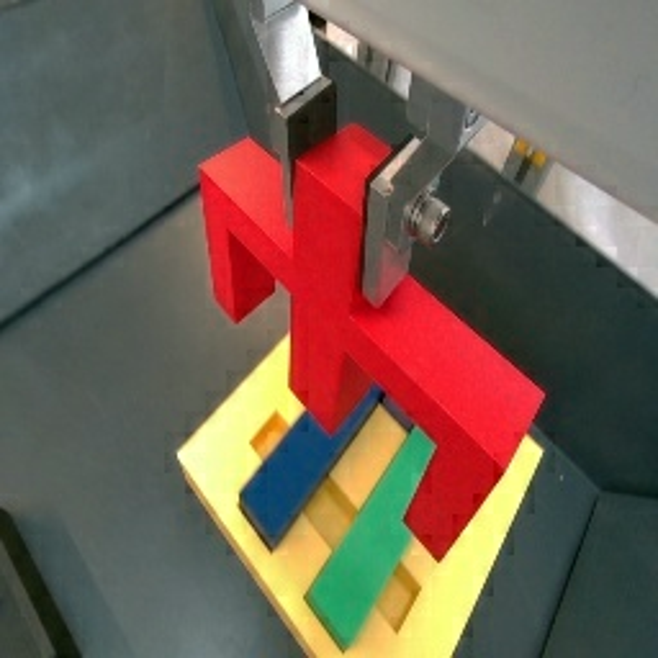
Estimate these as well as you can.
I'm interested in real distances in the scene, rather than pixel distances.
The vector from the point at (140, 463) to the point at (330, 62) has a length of 0.390 m.
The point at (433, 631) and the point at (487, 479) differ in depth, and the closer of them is the point at (487, 479).
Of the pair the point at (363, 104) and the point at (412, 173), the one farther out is the point at (363, 104).
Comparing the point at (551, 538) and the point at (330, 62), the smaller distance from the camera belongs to the point at (551, 538).
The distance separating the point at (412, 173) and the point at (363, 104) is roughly 0.384 m.
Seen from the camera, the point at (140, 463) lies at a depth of 0.376 m.
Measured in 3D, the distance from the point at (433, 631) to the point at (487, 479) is 0.212 m.
